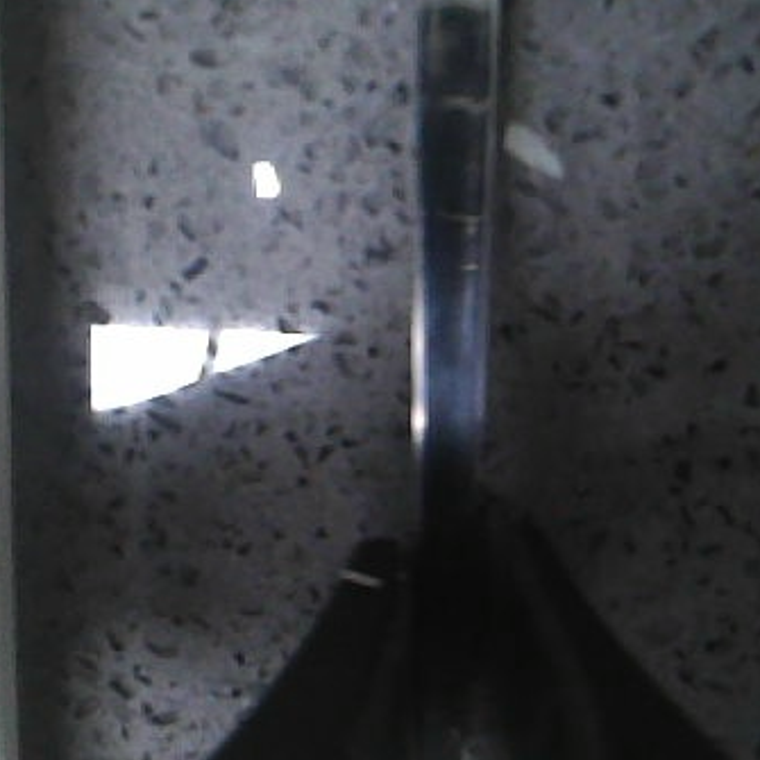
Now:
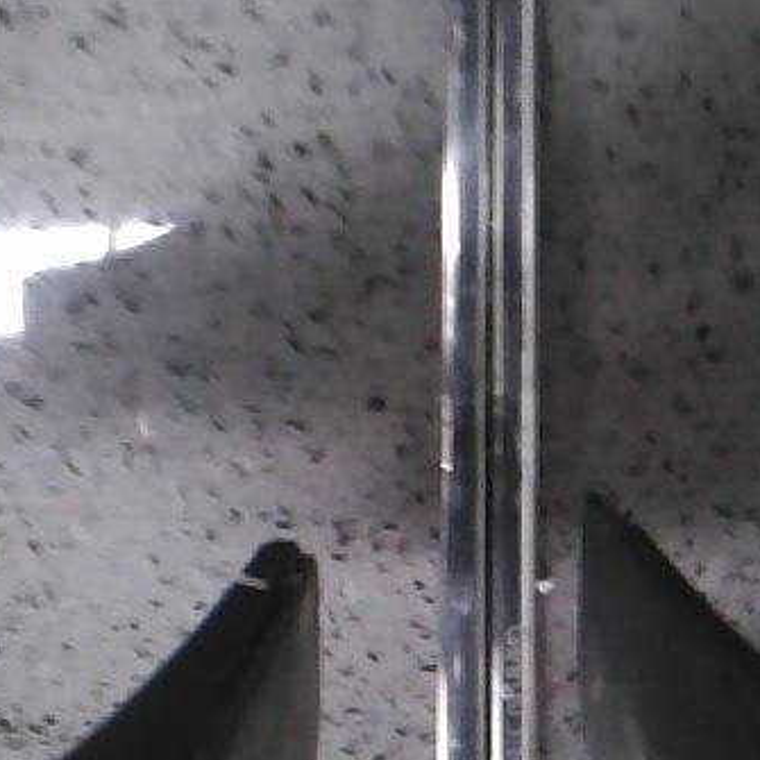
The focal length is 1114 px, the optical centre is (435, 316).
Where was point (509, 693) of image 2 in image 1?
out of view
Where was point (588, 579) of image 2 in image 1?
on the gripper
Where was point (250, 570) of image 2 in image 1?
on the gripper
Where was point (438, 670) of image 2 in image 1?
out of view
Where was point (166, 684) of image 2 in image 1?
on the gripper
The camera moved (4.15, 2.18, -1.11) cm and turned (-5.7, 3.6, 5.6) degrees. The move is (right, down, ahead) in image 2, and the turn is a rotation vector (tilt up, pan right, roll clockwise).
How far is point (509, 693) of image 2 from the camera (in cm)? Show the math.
In image 1: out of view, so can't triangulate
Estimated depth ≈ 16.0 cm
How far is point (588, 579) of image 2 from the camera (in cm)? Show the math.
In image 1: it moves with the camera, so can't triangulate
Estimated depth ≈ 10.9 cm
